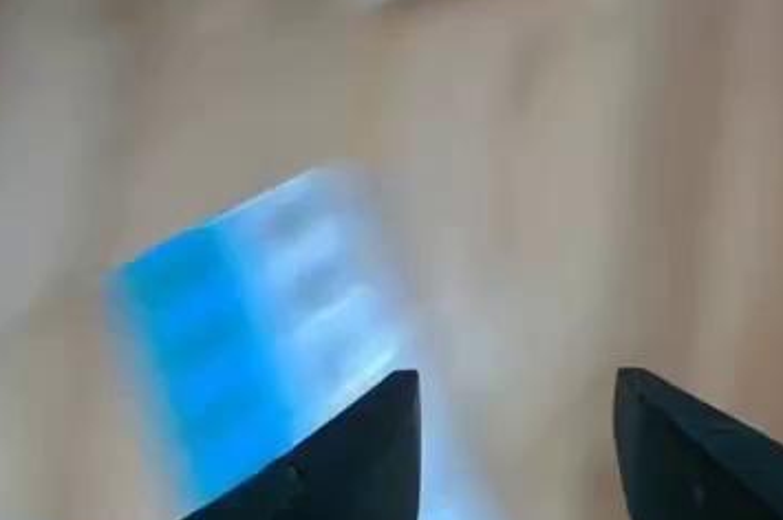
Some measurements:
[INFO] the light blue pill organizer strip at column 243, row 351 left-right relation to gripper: Left
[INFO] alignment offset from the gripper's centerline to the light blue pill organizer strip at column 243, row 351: Left by 84 millimetres and down by 52 millimetres
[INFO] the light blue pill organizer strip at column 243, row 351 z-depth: 246 millimetres
